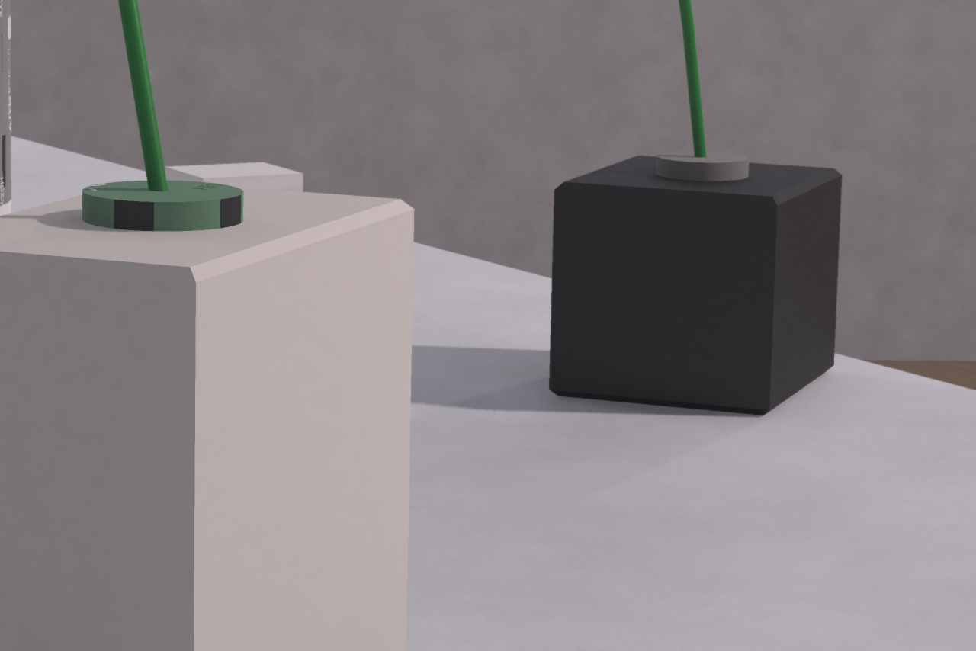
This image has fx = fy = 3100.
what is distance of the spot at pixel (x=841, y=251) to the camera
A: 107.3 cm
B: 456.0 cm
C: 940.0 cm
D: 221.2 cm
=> B
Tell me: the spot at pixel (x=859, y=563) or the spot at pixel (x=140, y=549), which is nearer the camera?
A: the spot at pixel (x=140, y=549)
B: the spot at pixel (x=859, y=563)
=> A
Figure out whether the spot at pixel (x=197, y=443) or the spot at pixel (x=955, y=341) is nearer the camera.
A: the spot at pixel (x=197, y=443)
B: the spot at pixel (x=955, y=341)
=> A
